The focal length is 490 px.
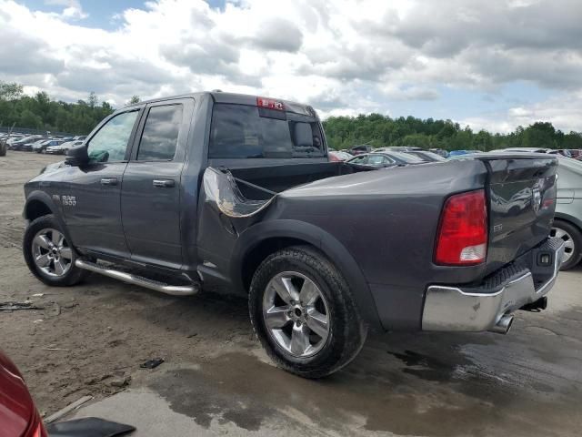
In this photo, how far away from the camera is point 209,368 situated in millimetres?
3406

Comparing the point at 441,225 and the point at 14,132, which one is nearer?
the point at 441,225

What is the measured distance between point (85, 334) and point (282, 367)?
174 cm

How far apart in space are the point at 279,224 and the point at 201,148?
105cm

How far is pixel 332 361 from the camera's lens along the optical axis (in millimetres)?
3039

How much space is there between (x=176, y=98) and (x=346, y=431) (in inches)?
115

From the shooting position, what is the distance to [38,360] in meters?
3.51

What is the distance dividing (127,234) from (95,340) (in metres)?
0.92

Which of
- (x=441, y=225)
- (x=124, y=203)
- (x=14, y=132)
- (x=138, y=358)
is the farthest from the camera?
(x=14, y=132)

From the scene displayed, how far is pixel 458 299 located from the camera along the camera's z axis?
2.58 meters

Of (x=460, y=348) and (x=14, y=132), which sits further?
(x=14, y=132)

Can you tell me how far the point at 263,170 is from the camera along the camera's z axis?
4.07 meters

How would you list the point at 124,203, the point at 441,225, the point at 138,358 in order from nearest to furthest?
the point at 441,225
the point at 138,358
the point at 124,203

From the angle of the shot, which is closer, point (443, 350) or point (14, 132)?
point (443, 350)

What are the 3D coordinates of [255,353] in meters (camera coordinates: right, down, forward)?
(-0.26, 1.01, 3.65)

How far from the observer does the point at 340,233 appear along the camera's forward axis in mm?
2910

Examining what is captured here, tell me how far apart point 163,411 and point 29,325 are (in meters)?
1.97

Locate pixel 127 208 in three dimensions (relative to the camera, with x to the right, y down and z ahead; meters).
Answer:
(-1.40, -0.08, 4.22)

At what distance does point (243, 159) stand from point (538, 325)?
3016 millimetres

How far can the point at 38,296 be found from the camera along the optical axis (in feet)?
16.2

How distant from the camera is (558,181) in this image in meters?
6.47

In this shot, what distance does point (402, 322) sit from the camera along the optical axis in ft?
9.10

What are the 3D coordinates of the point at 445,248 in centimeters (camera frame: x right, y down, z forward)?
(81, 16, 258)
